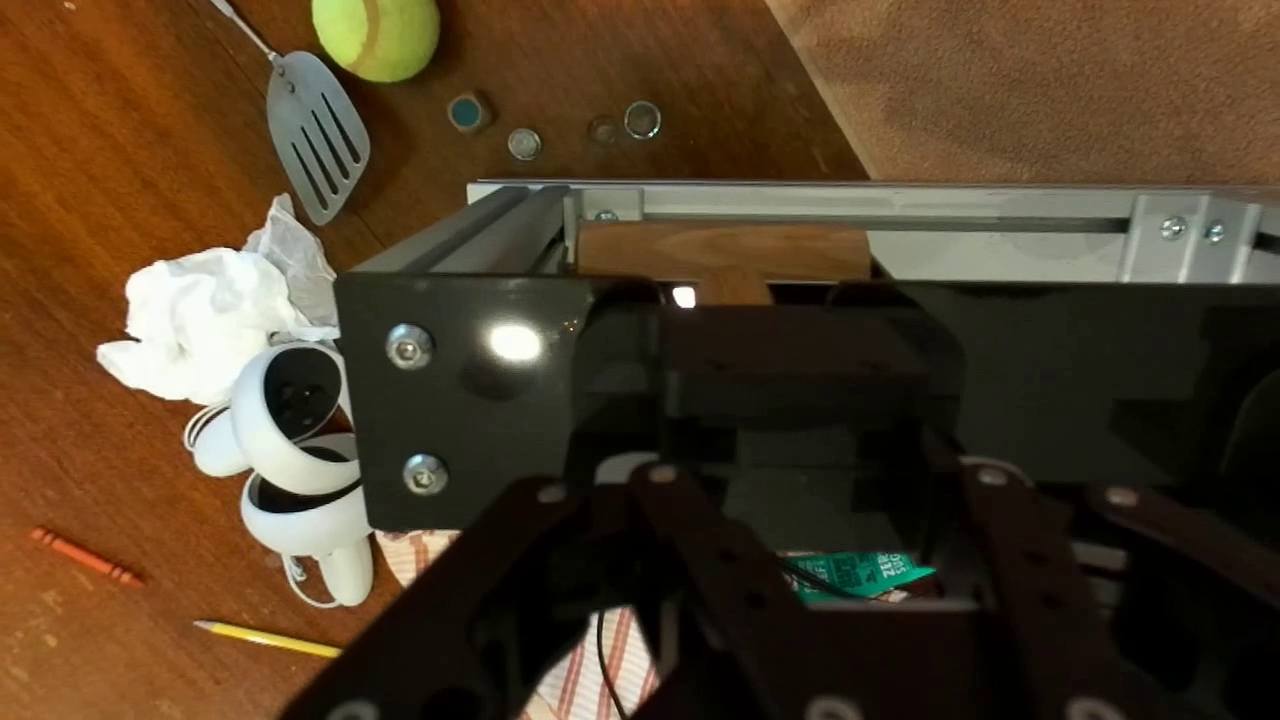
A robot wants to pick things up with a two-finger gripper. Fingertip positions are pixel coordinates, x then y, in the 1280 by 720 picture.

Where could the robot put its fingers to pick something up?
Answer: [[470, 76], [476, 151]]

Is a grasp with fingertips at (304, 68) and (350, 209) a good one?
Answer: No

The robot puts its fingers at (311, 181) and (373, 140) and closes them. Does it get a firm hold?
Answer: No

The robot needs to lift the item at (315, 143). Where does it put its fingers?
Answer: [[281, 184], [377, 96]]

